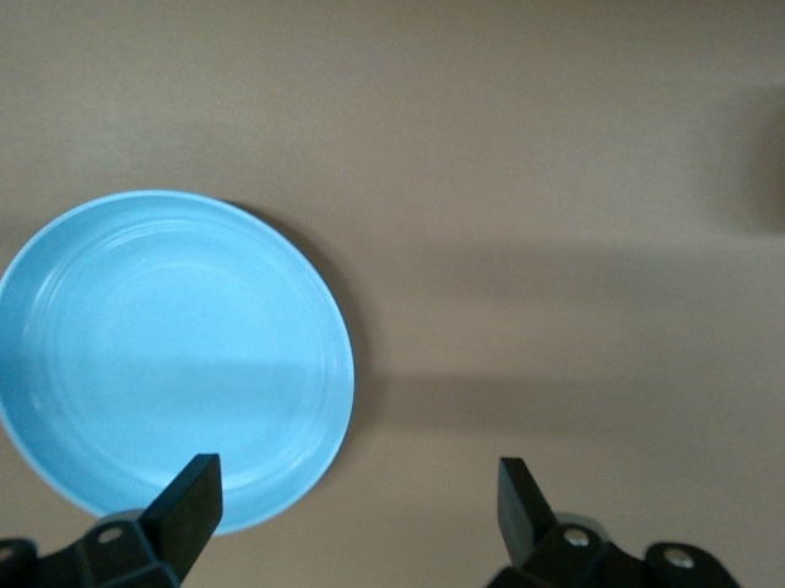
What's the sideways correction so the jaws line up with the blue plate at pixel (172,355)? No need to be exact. left: 12 centimeters
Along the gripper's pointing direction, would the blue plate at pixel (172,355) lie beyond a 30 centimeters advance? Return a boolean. false
